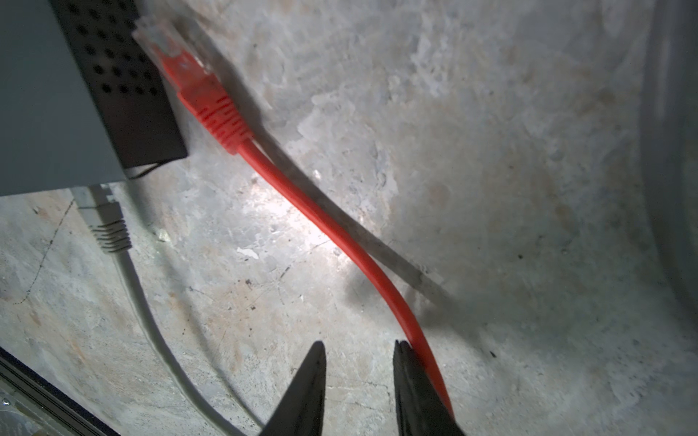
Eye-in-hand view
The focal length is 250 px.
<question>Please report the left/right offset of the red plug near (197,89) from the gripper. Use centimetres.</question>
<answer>left: 5.2 centimetres</answer>
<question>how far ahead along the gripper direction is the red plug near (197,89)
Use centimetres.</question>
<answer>around 2.8 centimetres</answer>
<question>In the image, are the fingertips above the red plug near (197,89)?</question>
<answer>no</answer>
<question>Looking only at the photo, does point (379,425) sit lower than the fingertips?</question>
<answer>yes</answer>
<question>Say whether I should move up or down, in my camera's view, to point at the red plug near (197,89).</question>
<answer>up</answer>
